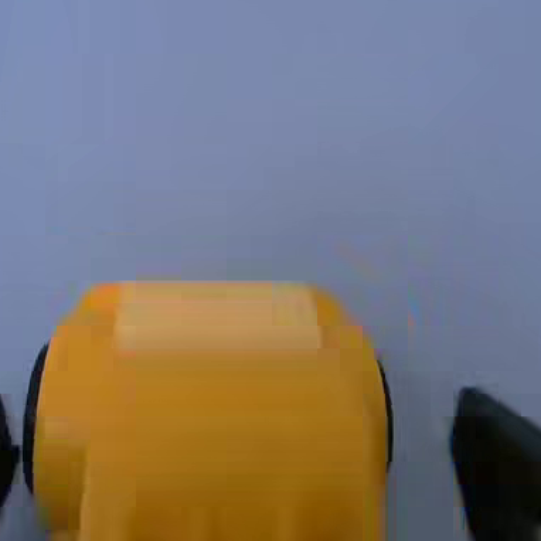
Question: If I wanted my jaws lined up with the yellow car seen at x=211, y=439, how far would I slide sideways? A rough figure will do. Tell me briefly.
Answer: Estimate: 3 mm to the left.

